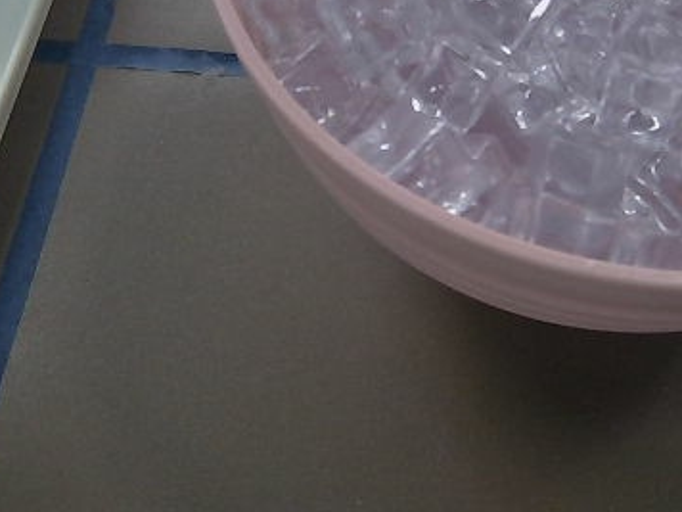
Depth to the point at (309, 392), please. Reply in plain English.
From the lens, the point at (309, 392) is about 247 mm away.
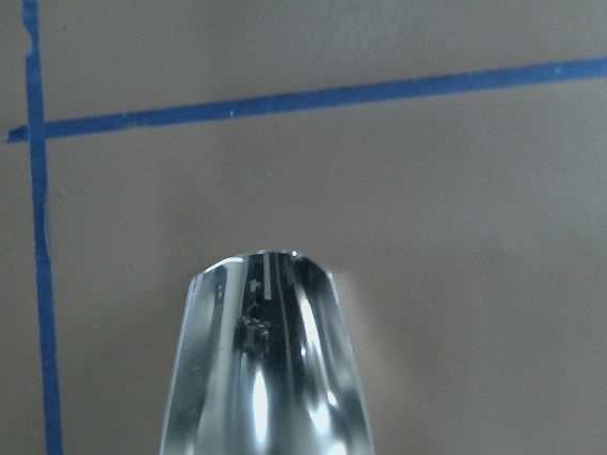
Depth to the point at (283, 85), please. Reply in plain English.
From the lens, the point at (283, 85) is about 252 mm away.
